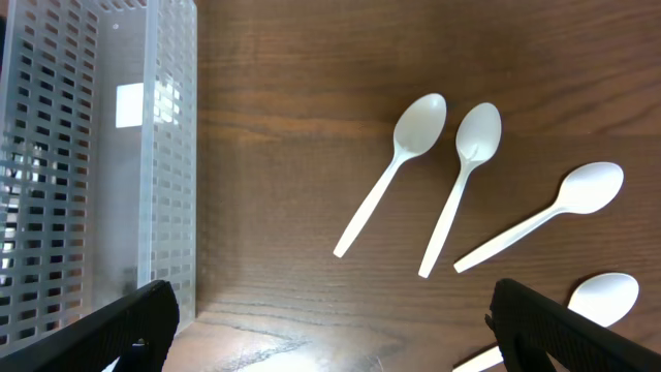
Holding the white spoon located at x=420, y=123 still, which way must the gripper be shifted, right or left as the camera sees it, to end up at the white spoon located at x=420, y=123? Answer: right
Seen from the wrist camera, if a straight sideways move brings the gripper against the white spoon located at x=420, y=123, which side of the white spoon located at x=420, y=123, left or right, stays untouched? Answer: right
